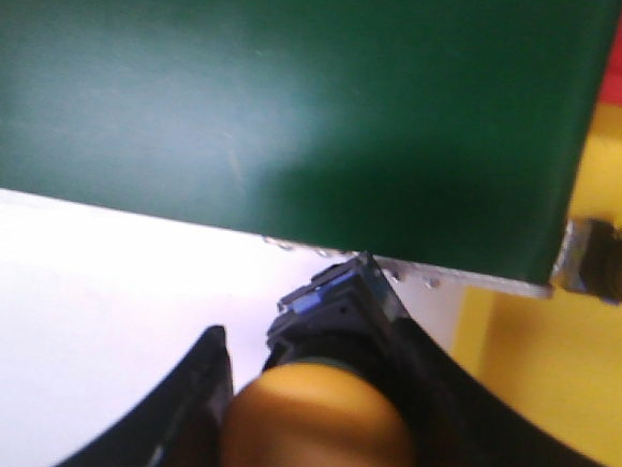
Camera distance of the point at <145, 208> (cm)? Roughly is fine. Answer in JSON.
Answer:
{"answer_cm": 20}
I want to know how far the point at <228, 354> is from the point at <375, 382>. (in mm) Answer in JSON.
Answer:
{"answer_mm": 30}
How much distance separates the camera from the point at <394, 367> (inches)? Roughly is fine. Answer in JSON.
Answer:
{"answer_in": 4}
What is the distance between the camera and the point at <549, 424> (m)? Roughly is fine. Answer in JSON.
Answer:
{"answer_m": 0.28}
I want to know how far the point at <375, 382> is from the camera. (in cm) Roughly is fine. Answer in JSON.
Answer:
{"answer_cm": 11}
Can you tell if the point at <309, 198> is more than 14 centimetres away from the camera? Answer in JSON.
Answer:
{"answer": true}
